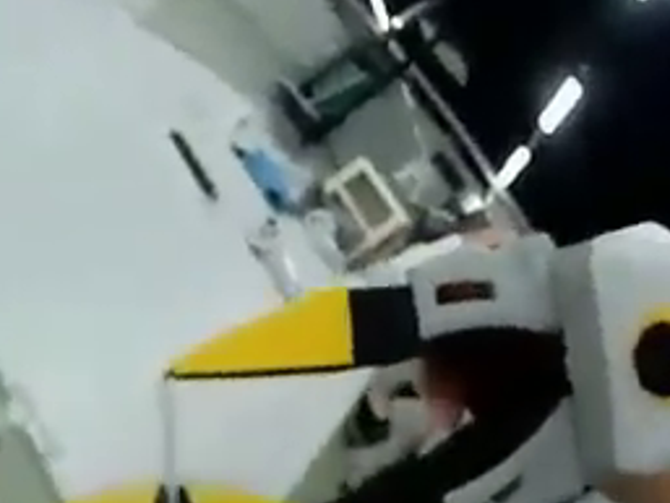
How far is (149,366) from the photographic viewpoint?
1.258 ft

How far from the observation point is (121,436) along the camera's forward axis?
0.310 m

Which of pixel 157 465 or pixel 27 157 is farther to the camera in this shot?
pixel 27 157

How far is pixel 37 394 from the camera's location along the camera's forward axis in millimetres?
265

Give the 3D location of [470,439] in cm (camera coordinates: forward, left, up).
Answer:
(17.9, -4.9, -6.2)

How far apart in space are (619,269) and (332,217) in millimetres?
1115

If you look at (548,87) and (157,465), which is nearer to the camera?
(157,465)

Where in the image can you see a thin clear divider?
[170, 501]

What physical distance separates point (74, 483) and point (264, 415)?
272mm

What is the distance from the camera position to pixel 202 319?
50.7 centimetres

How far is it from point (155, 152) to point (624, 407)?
61.5cm

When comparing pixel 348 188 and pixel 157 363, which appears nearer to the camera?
pixel 157 363

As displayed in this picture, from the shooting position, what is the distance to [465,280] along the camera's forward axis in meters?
0.173

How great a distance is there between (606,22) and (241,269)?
406.1 cm

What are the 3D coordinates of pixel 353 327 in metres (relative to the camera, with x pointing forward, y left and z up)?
(0.148, -0.005, -0.020)

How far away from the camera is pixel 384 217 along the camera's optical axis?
4.533ft

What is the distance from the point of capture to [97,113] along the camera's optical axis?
566mm

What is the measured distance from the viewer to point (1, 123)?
14.76 inches
